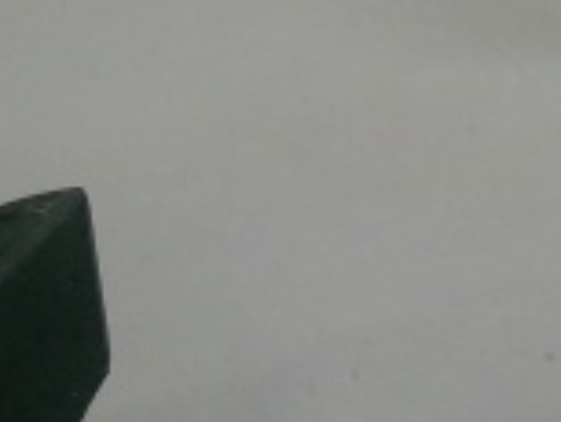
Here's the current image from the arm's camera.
Report the depth value at the spot at pixel 86,115. Report lengths in centimetres. -> About 24.0 cm.
Report the depth value at the spot at pixel 408,379. Report lengths in centimetres. -> About 16.0 cm.
Report the depth value at the spot at pixel 287,119. Report lengths in centimetres. -> About 23.7 cm.
Report the depth value at the spot at pixel 533,100. Report lengths in centimetres. -> About 24.1 cm.
Report the depth value at the spot at pixel 199,137. Report lengths in centimetres. -> About 23.0 cm.
Report the depth value at the spot at pixel 368,12. Report lengths in centimetres. -> About 28.8 cm.
depth from camera for the spot at pixel 350,49
Report lengths in centimetres. -> It's about 26.8 cm away.
